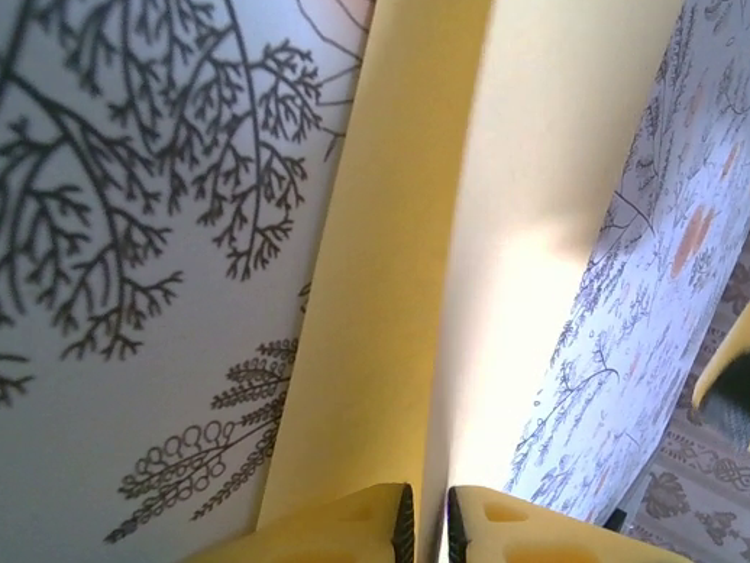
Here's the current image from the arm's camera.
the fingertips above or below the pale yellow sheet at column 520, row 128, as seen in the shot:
Below
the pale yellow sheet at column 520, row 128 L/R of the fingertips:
Right
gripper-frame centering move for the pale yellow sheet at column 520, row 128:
Right 1.4 cm, up 5.7 cm
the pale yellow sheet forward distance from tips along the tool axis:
2.6 cm
